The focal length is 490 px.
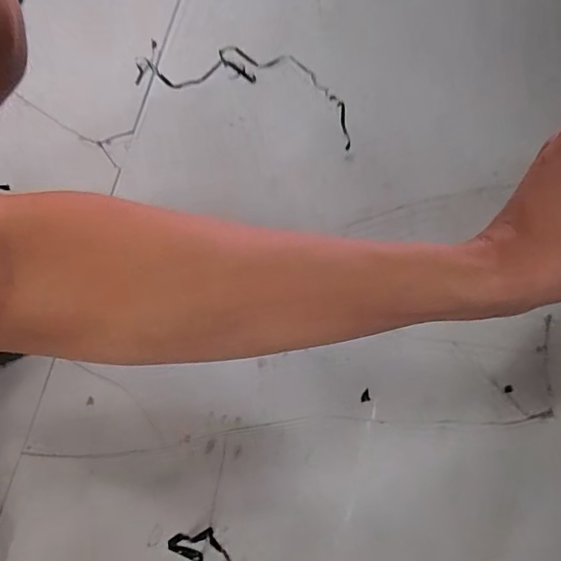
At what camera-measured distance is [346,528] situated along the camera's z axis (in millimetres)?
505

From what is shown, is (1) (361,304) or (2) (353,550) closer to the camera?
(1) (361,304)

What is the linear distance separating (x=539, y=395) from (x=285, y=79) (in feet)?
1.574

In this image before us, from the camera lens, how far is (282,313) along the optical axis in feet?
0.724

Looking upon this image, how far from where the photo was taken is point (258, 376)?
534mm

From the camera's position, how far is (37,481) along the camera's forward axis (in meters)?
0.510

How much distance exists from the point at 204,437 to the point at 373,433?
0.588ft

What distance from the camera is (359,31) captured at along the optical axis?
705 mm

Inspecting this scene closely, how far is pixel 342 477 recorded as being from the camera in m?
0.522

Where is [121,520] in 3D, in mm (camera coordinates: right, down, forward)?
(-166, 248, 501)

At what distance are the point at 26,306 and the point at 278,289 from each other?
10.9cm

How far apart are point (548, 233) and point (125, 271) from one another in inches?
7.09

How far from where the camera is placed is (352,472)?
1.715ft

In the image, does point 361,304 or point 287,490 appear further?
point 287,490

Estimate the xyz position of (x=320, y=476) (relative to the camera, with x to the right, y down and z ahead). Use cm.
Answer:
(4.1, 20.7, 52.2)

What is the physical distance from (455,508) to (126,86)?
1.993 feet

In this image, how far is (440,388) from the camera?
54.2cm

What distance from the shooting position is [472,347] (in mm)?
555

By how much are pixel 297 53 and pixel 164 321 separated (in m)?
0.582

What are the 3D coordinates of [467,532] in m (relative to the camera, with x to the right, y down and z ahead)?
(0.186, 0.252, 0.502)

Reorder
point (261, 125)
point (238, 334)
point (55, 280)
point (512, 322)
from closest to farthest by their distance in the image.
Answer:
1. point (55, 280)
2. point (238, 334)
3. point (512, 322)
4. point (261, 125)

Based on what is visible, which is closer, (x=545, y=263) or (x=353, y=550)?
(x=545, y=263)

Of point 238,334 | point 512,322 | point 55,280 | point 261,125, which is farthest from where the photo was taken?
point 261,125
